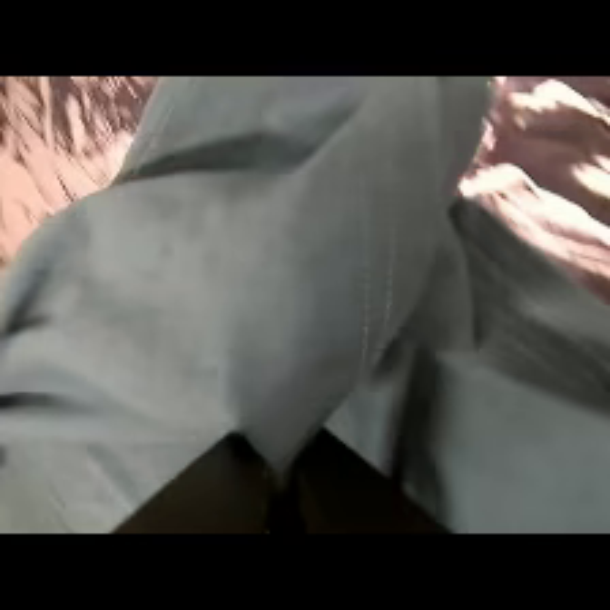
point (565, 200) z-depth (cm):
18.4
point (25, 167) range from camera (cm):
35.6
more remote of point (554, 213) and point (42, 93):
point (42, 93)
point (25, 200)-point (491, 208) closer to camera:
point (491, 208)
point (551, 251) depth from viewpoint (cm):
19.1
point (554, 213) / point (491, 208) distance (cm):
1.9
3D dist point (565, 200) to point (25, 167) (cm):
28.8
